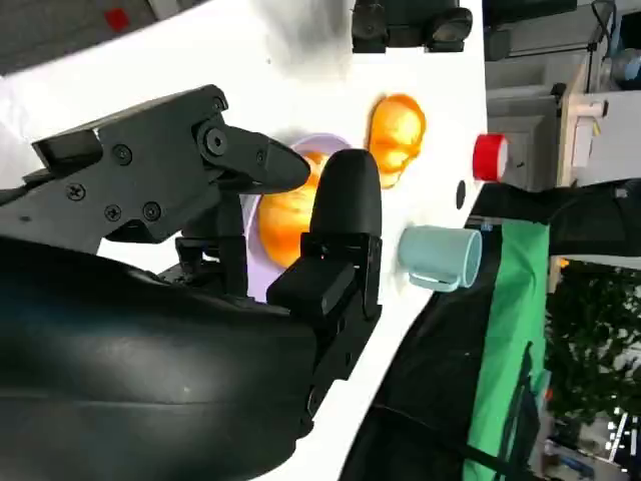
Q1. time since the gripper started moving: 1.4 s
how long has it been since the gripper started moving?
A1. 1.4 seconds

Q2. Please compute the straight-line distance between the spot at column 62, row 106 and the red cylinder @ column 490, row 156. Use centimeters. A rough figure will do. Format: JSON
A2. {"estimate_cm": 75}

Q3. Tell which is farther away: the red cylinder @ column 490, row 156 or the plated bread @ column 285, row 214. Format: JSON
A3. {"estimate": "red cylinder"}

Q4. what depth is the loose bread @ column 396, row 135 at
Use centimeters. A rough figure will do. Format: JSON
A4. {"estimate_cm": 42}

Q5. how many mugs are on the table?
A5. just one

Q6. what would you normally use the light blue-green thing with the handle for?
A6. it's normally used for drinking things like coffee or tea.

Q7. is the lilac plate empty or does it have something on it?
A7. it has a bread-like item on it.

